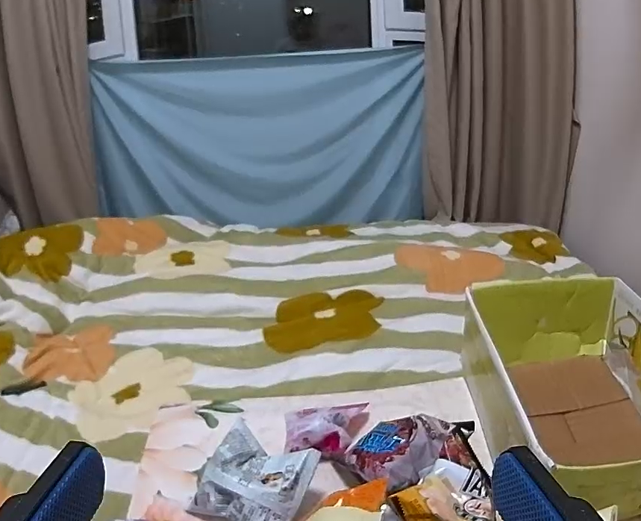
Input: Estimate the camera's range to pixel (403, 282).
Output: Pixel (403, 282) sits about 114.9 centimeters away.
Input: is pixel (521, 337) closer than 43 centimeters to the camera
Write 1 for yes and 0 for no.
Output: 0
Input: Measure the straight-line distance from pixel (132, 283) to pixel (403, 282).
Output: 71.4 centimeters or so.
